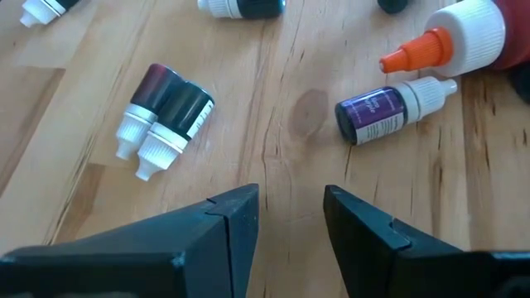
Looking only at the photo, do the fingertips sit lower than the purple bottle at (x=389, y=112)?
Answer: yes
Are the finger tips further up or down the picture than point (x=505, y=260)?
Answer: up
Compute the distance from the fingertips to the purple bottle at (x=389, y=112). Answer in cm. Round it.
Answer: 5
